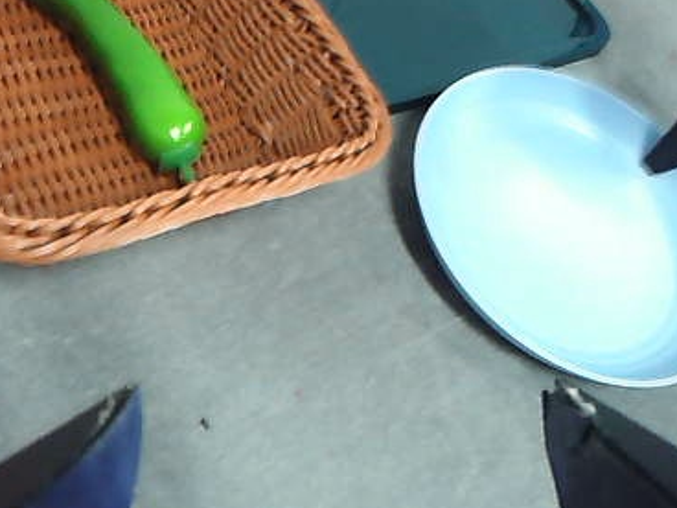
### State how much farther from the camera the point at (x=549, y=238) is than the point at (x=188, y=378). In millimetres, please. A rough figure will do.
114

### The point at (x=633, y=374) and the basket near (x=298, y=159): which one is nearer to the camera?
basket near (x=298, y=159)

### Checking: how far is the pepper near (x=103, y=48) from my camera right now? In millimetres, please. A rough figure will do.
370

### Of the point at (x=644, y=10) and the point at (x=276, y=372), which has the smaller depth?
point at (x=276, y=372)

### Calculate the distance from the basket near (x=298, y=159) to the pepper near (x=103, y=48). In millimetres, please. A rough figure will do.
105

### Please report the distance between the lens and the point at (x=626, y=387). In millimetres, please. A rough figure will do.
409

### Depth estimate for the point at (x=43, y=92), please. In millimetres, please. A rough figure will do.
377

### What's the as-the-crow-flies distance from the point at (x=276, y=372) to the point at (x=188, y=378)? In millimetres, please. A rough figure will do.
38

